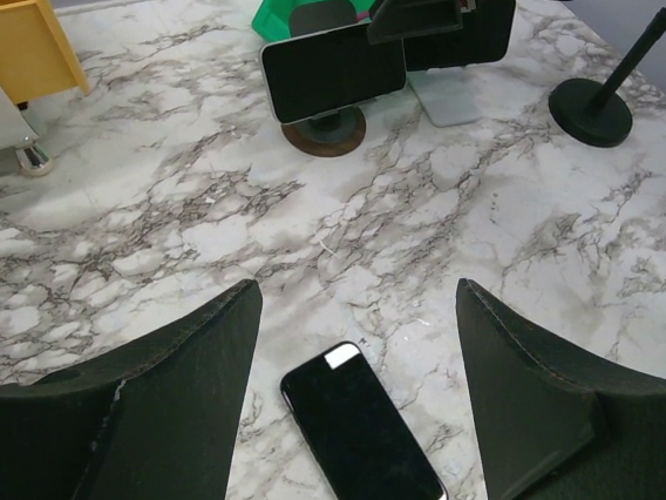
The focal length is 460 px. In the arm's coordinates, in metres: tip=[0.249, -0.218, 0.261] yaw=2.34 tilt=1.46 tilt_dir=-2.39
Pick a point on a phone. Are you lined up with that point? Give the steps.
Phone: at (373, 464)
Going straight down, the gripper lands at: (310, 429)
Error right in the picture ≈ 0.048 m
Error up in the picture ≈ -0.023 m
Picture right, in the arm's axes = (cos(yaw), sin(yaw)) = (cos(2.34), sin(2.34)) = (-0.696, 0.718)
Picture up, in the arm's axes = (-sin(yaw), cos(yaw)) = (-0.718, -0.696)
Move = error right × picture right + error up × picture up = 0.048 × (-0.696, 0.718) + (-0.023) × (-0.718, -0.696) = (-0.017, 0.050) m
Goal = tip + move = (0.249, -0.218) + (-0.017, 0.050) = (0.232, -0.168) m
Length of the move = √((-0.017)² + 0.050²) = 0.053 m
Lined up (within 0.02 m)? 0.053 ≥ 0.02, so no
